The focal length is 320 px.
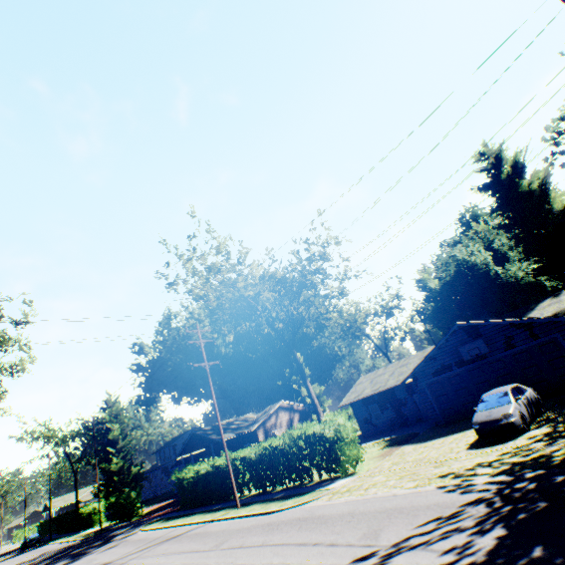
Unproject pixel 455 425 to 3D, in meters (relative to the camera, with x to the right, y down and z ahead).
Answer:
(10.94, 9.09, 20.70)

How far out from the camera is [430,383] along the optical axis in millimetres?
23944

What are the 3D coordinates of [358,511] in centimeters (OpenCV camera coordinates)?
(260, 794, 1136)

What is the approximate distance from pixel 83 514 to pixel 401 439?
48957 mm

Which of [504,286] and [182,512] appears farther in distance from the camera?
[504,286]

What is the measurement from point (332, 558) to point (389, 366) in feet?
96.8

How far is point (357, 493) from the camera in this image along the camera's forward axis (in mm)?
13544

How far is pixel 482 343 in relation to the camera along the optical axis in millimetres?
21422

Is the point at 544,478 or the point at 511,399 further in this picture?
the point at 511,399

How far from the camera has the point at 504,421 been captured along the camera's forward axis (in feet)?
44.5

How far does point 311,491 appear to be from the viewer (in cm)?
1670

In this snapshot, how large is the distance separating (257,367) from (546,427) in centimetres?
5615

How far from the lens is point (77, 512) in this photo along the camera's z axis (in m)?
48.1

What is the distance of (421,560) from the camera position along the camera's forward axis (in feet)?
22.8

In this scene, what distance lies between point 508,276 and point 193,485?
47400mm

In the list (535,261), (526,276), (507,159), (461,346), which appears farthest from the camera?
(526,276)

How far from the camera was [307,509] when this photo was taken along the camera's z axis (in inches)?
551

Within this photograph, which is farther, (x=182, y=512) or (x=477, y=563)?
(x=182, y=512)

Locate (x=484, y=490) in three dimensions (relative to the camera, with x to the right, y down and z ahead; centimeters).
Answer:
(563, 581, 920)

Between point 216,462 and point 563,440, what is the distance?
21.7 metres

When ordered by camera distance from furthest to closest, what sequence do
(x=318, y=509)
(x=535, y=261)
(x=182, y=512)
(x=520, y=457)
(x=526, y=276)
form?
(x=526, y=276) → (x=535, y=261) → (x=182, y=512) → (x=318, y=509) → (x=520, y=457)

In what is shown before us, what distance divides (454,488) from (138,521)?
113ft

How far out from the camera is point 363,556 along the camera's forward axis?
8051 mm
